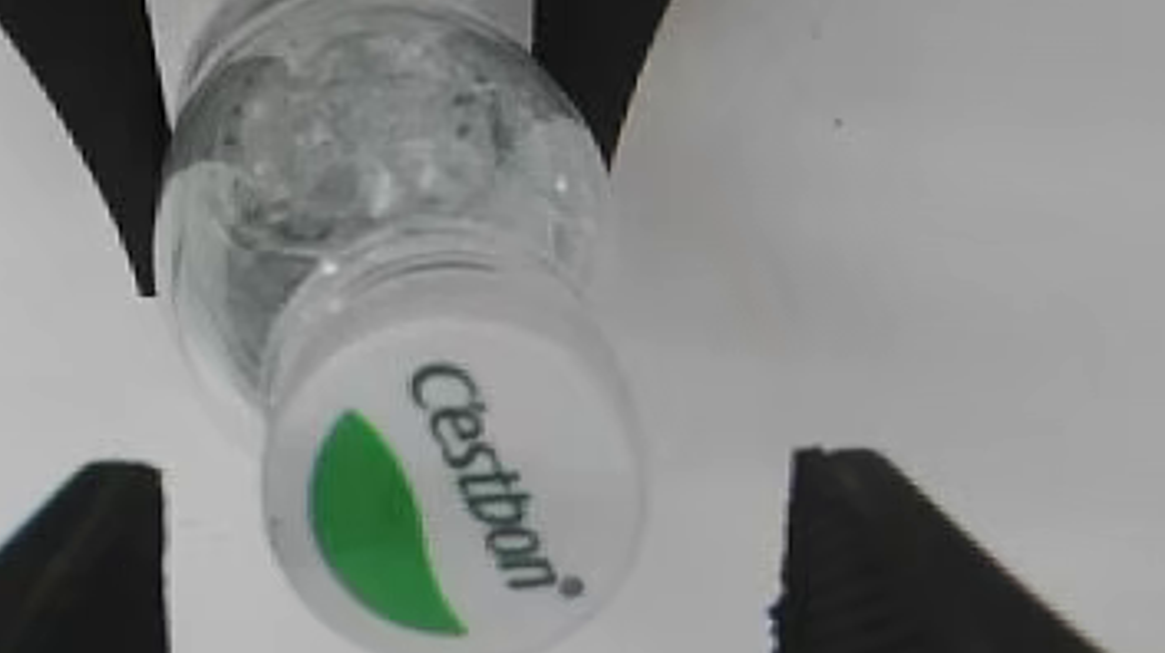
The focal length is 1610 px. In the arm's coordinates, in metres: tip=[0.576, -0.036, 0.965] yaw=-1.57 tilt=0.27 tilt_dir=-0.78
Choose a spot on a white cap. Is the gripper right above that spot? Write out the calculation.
White cap: at (447, 483)
Going straight down, the gripper lands at: (465, 534)
Gap right in the picture ≈ -0.002 m
Gap up in the picture ≈ 0.004 m
Picture right, in the arm's axes = (cos(yaw), sin(yaw)) = (cos(-1.57), sin(-1.57)) = (0.001, -1.000)
Picture up, in the arm's axes = (-sin(yaw), cos(yaw)) = (1.000, 0.001)
Move = gap right · picture right + gap up · picture up = -0.002 · (0.001, -1.000) + 0.004 · (1.000, 0.001) = (0.004, 0.002) m
Target = tip + move = (0.576, -0.036) + (0.004, 0.002) = (0.580, -0.034) m
Distance to move = √(0.004² + 0.002²) = 0.004 m
Lined up (within 0.02 m)? 0.004 < 0.02, so yes
